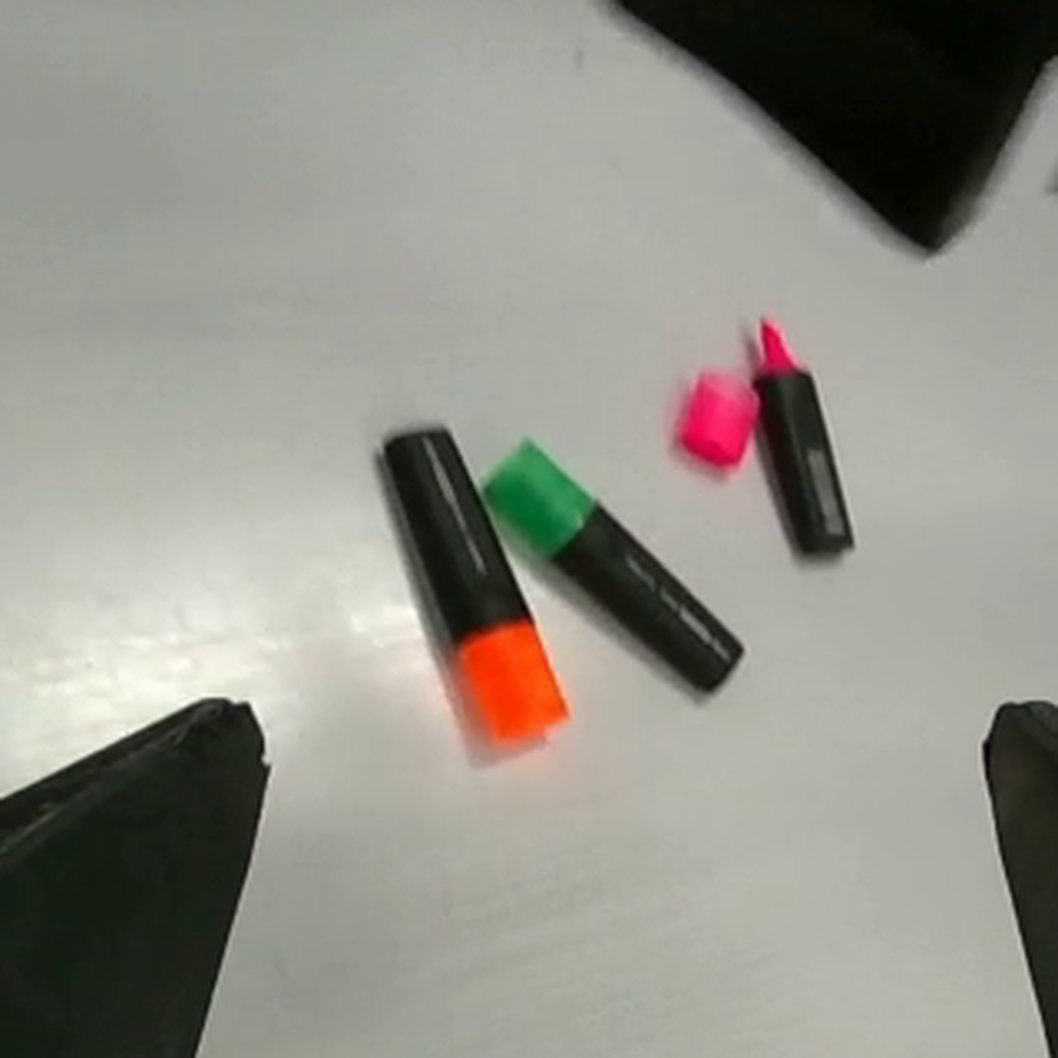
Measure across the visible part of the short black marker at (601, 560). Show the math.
True size ≈ 10.3 cm
Endpoints: (500, 464), (726, 678)
Apparent size = √((726 − 500)² + (678 − 464)²) = 311 px
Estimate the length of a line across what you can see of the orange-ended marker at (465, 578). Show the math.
True size ≈ 10.6 cm
Endpoints: (407, 431), (531, 741)
Apparent size = √((531 − 407)² + (741 − 431)²) = 334 px
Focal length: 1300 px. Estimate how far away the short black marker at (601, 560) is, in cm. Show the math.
Distance = focal length × true size ÷ apparent size = 1300 × 10.3 ÷ 311 = 43.1 cm
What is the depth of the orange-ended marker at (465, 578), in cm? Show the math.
Distance = focal length × true size ÷ apparent size = 1300 × 10.6 ÷ 334 = 41.3 cm
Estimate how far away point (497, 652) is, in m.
0.393
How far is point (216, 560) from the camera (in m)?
0.374
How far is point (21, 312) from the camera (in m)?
0.372
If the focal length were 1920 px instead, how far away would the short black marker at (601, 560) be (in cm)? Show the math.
Distance = focal length × true size ÷ apparent size = 1920 × 10.3 ÷ 311 = 63.6 cm
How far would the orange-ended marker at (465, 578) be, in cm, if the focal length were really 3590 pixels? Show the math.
Distance = focal length × true size ÷ apparent size = 3590 × 10.6 ÷ 334 = 113.9 cm
